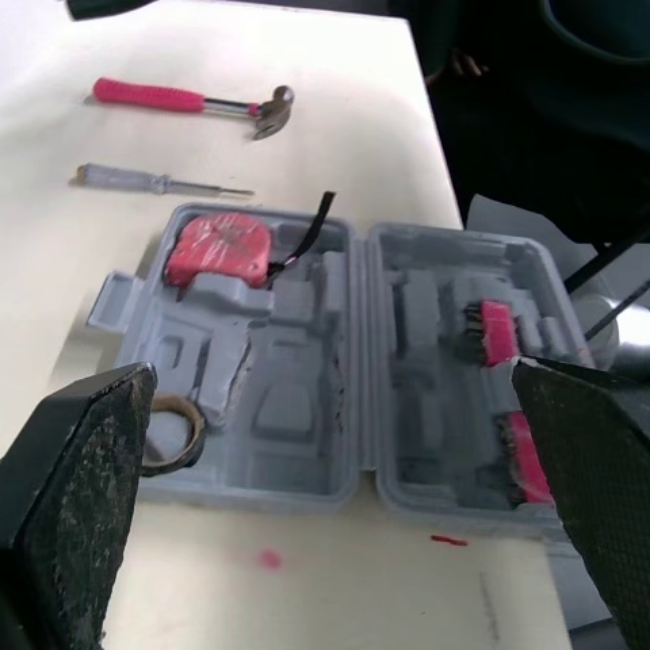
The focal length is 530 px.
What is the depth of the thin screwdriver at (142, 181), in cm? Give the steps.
Actual size ≈ 13.0 cm
Edge pixels: (77, 173), (253, 195)
Apparent size = sqrt((253 - 77)^2 + (195 - 173)^2) = 177 px
Distance from the camera = focal length * actual size / apparent size = 530 * 13.0 / 177 = 38.9 cm
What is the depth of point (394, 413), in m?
0.27
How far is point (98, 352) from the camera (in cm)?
28.1
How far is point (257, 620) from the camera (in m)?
0.21
